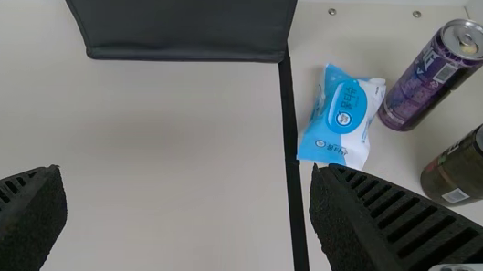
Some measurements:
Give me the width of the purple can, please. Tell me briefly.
The purple can is approximately 5.5 cm in width.

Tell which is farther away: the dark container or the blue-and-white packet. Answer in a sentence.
Measured from the camera, the farther of the dark container and the blue-and-white packet is the blue-and-white packet.

